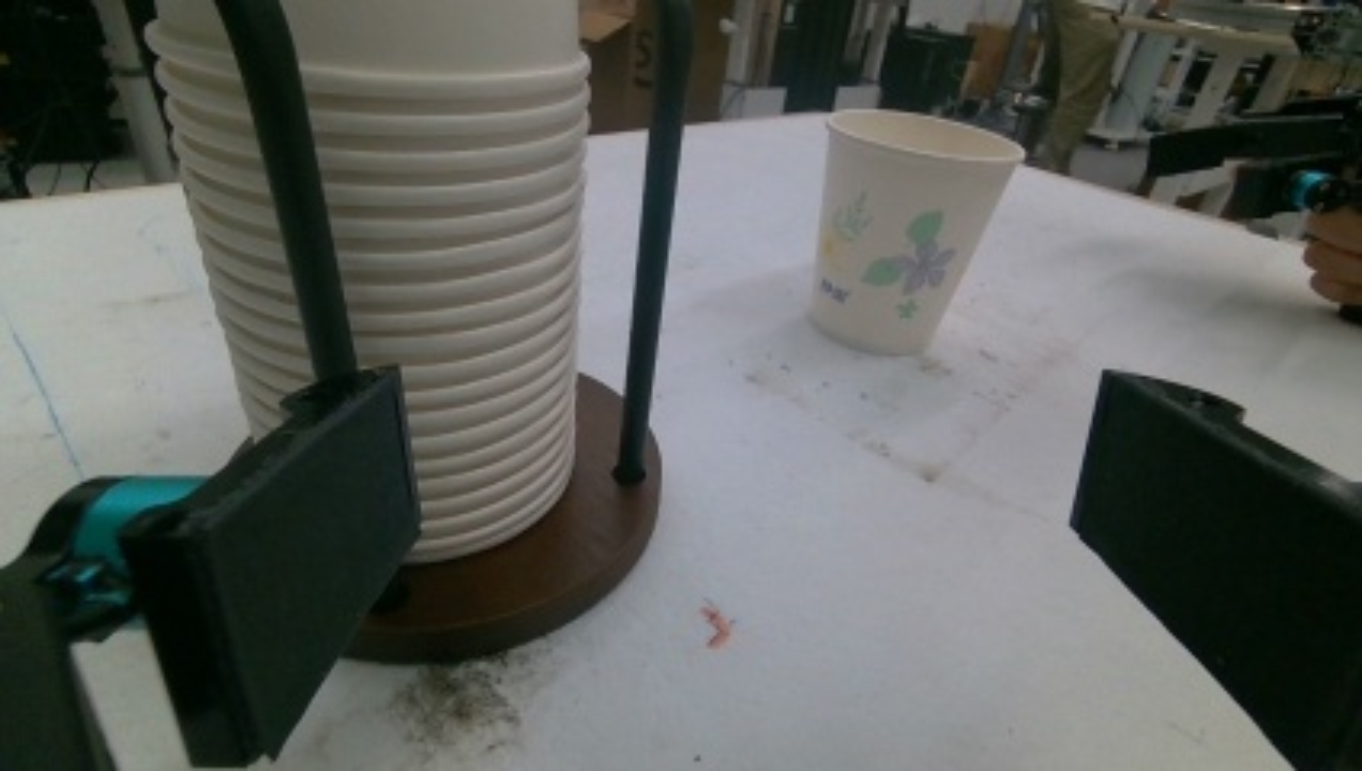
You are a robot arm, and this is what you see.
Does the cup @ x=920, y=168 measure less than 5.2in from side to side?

yep

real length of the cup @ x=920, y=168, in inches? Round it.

4in

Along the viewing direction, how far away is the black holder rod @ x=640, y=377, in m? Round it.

0.16m

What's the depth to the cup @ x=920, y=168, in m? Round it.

0.23m

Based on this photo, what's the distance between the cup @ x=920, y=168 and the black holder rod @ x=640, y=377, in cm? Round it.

13cm

